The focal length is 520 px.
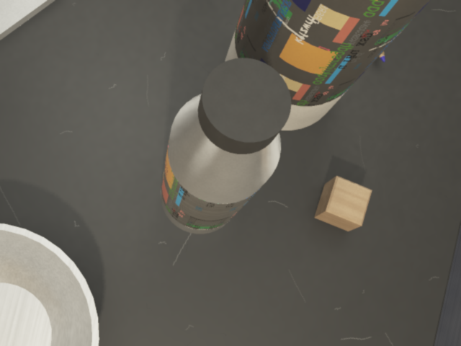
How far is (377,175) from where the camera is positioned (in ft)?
1.083

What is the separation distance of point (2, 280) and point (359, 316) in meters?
0.200

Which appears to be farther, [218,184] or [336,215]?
[336,215]

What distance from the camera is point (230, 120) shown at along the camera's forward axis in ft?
0.551

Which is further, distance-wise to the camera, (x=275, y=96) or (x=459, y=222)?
(x=459, y=222)

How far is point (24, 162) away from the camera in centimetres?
29.6

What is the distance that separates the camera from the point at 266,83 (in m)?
0.174

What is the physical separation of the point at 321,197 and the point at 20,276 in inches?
6.91

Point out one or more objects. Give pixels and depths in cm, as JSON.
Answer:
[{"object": "bottle", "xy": [224, 145], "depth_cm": 17.4}]

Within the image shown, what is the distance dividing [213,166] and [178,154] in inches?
0.74

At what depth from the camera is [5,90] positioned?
30.5 centimetres

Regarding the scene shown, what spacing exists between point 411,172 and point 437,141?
0.030 m

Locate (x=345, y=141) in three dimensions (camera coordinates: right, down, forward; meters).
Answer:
(0.074, -0.020, 0.333)

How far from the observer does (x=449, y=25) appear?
14.57 inches

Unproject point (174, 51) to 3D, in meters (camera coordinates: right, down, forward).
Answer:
(-0.035, -0.077, 0.329)

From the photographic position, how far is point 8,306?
271 millimetres

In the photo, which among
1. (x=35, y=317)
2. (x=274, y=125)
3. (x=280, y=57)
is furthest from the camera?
(x=35, y=317)

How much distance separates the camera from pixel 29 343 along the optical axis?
0.879 ft
